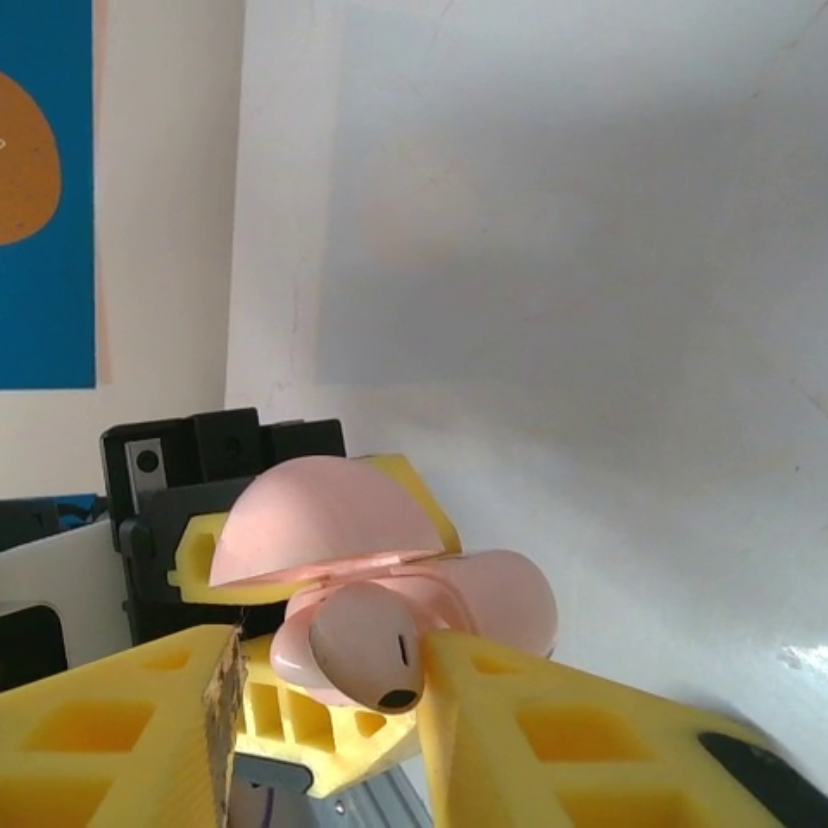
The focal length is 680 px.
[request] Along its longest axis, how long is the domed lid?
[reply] around 3.2 centimeters
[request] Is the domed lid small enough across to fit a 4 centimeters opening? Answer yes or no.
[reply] yes
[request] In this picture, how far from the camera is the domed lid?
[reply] around 9.7 centimeters
